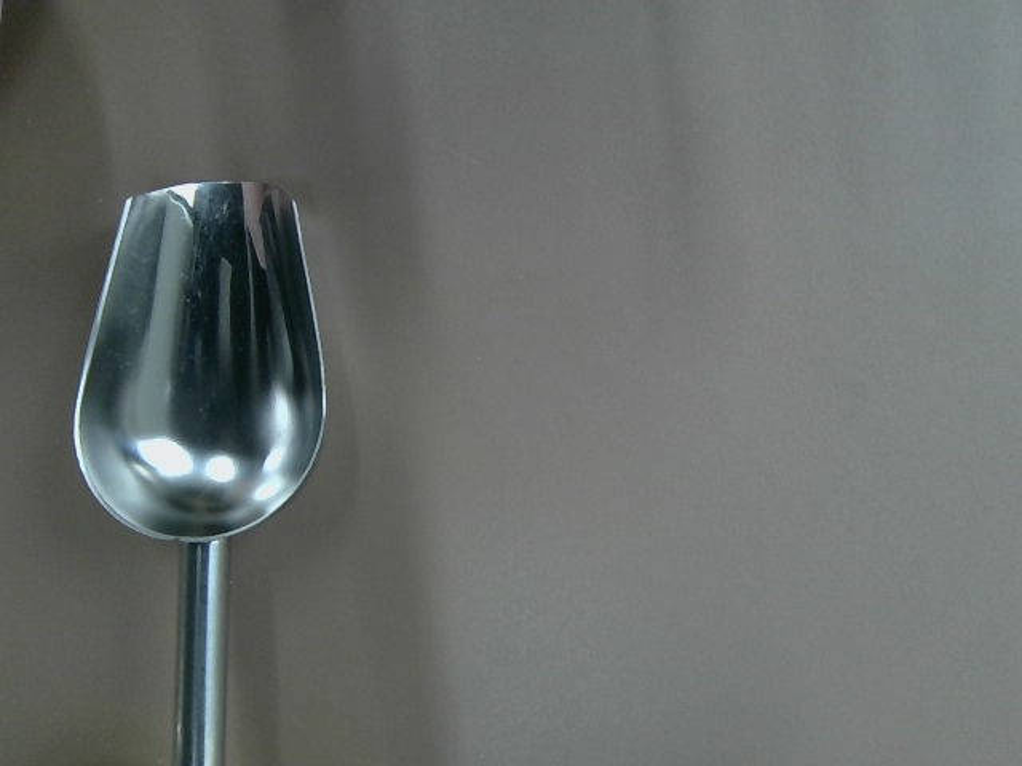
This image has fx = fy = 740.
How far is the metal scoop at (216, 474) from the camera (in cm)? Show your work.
Physical size ≈ 8.9 cm
Edge pixels: (74, 444), (296, 491)
Apparent size = √((296 − 74)² + (491 − 444)²) = 227 px
Distance = focal length × physical size / apparent size = 740 × 8.9 / 227 = 29.0 cm
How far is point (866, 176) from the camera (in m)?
0.314
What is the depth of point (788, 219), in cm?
31.5
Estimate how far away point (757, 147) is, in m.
0.313
